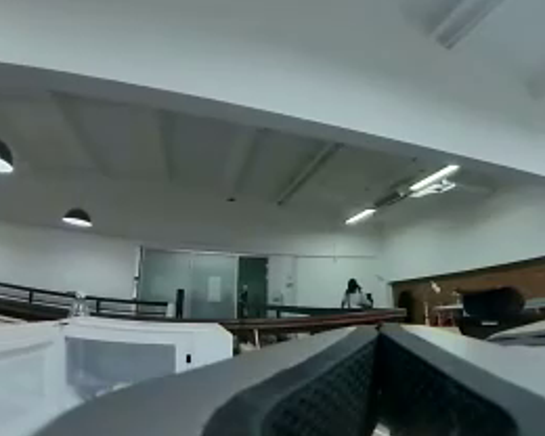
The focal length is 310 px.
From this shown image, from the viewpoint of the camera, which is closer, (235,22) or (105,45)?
(105,45)

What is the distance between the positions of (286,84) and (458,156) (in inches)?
58.23

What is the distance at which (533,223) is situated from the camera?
3.866m

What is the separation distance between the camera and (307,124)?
6.424 ft

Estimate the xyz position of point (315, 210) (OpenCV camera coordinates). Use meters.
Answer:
(0.859, -0.139, 6.458)

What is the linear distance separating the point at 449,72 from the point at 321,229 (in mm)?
4336

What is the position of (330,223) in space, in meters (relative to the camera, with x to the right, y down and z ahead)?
(1.148, 0.122, 6.391)

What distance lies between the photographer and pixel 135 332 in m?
0.804

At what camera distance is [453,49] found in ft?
8.144

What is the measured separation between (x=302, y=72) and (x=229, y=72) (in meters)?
0.491

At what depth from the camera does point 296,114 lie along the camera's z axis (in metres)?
1.890

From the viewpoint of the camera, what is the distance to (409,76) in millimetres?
2228

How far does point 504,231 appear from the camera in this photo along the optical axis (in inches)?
172.35

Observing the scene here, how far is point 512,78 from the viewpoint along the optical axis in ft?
8.783

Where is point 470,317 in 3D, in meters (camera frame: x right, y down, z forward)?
(0.957, 0.543, 1.375)

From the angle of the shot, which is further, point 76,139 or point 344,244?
point 344,244

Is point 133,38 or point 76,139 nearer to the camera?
point 133,38

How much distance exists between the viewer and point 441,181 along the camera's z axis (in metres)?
4.540

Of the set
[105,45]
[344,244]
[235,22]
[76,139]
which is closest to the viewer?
[105,45]

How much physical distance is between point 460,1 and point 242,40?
6.826 ft

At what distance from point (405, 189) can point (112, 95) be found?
453.7 centimetres

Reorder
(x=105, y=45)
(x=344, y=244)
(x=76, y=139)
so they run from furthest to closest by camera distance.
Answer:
(x=344, y=244) > (x=76, y=139) > (x=105, y=45)

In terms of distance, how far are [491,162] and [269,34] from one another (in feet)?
6.972
